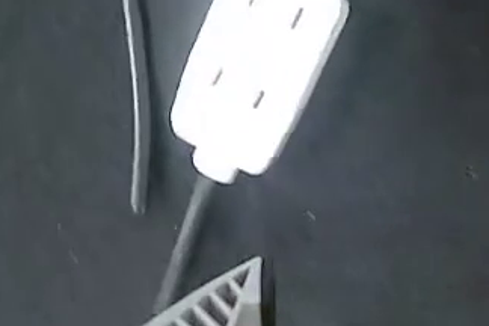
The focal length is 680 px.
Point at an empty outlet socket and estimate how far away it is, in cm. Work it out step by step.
Pixel: (258, 68)
Opposite edges: (193, 45), (308, 100)
Size in the image = sqrt((308 - 193)^2 + (100 - 45)^2) = 127 px
Real size ≈ 3.3 cm
Distance = focal length * real size / size in the image = 680 * 3.3 / 127 = 17.7 cm
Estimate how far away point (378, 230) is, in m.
0.190
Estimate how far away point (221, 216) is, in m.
0.198
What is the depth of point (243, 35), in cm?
16.7
